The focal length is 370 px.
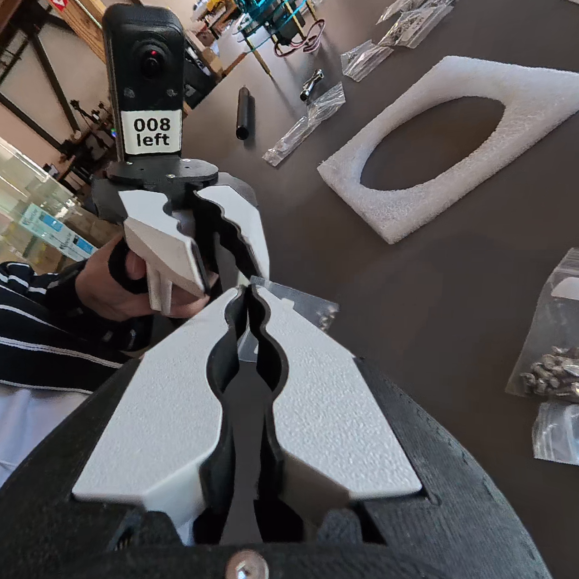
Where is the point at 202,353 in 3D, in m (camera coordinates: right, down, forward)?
(-0.024, 0.017, 0.094)

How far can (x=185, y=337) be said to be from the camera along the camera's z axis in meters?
0.100

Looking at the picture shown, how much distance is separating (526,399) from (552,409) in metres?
0.019

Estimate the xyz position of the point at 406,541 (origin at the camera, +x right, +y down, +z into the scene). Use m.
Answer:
(0.018, 0.040, 0.056)

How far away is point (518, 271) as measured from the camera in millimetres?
173

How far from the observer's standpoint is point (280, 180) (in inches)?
14.37

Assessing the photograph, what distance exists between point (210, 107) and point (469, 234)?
660mm

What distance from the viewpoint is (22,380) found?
216mm

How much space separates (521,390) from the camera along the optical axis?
0.142m

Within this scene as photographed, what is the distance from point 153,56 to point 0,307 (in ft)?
0.643

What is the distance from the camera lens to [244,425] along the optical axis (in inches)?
8.10

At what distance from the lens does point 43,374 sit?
0.749 feet

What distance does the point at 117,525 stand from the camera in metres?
0.054

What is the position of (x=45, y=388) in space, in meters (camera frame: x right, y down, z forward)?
(-0.165, 0.067, 0.224)

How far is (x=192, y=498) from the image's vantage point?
65 mm
